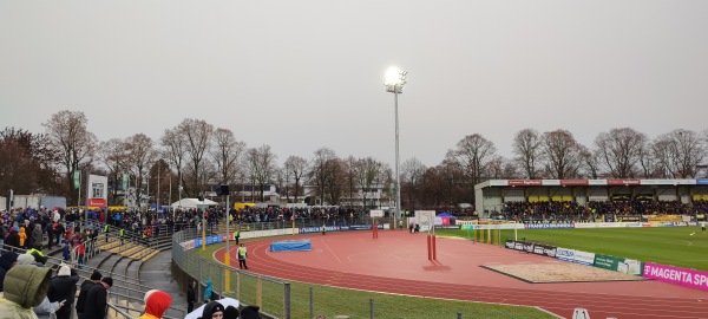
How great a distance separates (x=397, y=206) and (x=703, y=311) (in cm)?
4484

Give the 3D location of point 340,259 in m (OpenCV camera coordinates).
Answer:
(-0.98, 7.17, 33.28)

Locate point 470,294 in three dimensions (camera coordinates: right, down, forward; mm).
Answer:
(5115, 5946, 20359)

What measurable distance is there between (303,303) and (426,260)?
56.3ft

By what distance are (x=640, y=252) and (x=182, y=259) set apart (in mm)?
32656

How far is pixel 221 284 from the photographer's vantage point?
1519 centimetres

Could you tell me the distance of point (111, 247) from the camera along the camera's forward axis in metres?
29.0

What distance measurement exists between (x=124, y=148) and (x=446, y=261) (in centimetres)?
5654

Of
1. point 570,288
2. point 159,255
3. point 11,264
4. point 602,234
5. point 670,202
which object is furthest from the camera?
point 670,202

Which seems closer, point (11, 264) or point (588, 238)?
point (11, 264)

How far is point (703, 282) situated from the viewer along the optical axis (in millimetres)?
21828

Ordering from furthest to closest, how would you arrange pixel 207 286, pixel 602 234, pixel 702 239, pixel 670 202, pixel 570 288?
1. pixel 670 202
2. pixel 602 234
3. pixel 702 239
4. pixel 570 288
5. pixel 207 286

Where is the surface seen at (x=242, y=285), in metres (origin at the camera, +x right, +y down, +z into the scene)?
(-4.00, 4.50, 16.58)

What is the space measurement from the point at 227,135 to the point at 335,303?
60874 millimetres

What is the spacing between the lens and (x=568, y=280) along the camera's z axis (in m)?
23.1

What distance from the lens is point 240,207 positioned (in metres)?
74.6

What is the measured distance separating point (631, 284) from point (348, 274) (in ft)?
47.7

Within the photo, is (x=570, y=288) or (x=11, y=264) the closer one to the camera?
(x=11, y=264)

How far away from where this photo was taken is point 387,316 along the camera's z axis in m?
14.9

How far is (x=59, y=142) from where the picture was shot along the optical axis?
55.5 m

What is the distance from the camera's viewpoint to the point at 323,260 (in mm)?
32688

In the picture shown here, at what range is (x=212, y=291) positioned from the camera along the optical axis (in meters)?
16.2

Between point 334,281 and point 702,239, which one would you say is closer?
point 334,281
